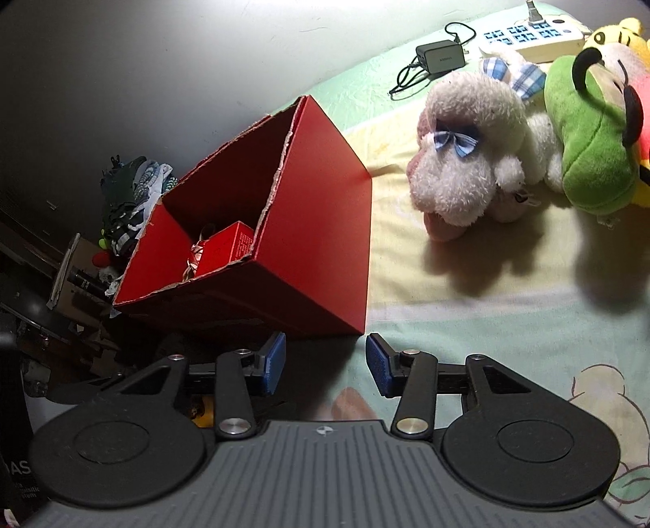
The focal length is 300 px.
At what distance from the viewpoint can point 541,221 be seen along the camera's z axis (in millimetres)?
199

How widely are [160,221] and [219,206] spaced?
0.323 ft

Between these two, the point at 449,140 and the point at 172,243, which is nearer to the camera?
the point at 449,140

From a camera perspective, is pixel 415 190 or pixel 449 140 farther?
pixel 415 190

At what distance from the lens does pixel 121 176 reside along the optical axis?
0.74m

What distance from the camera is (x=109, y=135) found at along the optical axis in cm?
80.7

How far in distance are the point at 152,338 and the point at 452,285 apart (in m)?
1.45

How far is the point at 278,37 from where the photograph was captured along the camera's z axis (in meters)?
0.54

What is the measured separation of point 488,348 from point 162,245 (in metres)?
0.43

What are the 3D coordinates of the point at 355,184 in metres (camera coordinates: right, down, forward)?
(0.030, -0.081, 0.302)

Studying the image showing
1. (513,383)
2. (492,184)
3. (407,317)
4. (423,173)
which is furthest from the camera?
(407,317)

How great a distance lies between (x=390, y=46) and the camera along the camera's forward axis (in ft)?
1.72

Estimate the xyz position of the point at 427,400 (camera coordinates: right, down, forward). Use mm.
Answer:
(25, 33, 66)

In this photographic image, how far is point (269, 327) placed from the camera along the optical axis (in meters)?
0.26

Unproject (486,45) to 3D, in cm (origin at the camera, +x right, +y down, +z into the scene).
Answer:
(22.8, -31.0, 30.1)

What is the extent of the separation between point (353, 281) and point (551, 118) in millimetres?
212

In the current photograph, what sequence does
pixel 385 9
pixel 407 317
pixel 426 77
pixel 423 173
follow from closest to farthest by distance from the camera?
pixel 423 173 < pixel 407 317 < pixel 426 77 < pixel 385 9

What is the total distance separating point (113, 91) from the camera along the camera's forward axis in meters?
0.65

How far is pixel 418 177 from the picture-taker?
215 mm

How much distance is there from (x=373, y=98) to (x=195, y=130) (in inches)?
23.51

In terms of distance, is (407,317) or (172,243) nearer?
(407,317)

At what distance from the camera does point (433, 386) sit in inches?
2.88

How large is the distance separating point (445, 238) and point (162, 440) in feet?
0.77
